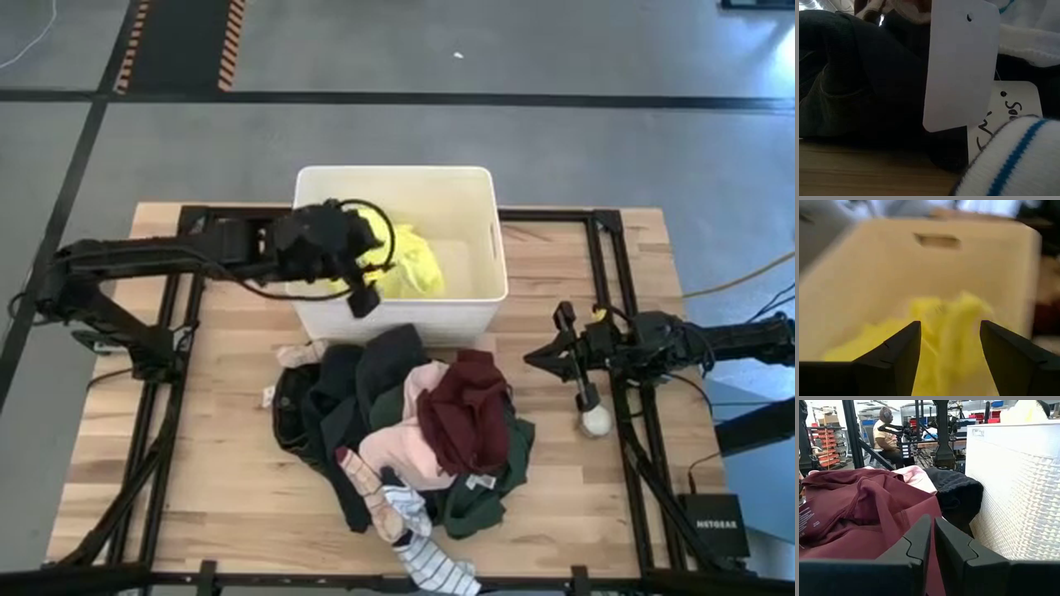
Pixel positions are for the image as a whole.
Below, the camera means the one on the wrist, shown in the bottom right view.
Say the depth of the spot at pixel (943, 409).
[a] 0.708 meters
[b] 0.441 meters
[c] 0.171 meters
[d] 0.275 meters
a
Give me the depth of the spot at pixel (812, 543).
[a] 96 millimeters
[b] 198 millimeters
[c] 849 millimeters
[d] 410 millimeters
b
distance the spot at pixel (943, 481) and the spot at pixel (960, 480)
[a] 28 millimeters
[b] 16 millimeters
a
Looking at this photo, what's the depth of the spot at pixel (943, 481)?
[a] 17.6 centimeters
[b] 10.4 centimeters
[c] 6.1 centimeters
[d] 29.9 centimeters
d
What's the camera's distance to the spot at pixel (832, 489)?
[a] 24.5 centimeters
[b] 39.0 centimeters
a
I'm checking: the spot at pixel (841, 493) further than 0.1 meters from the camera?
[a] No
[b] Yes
b
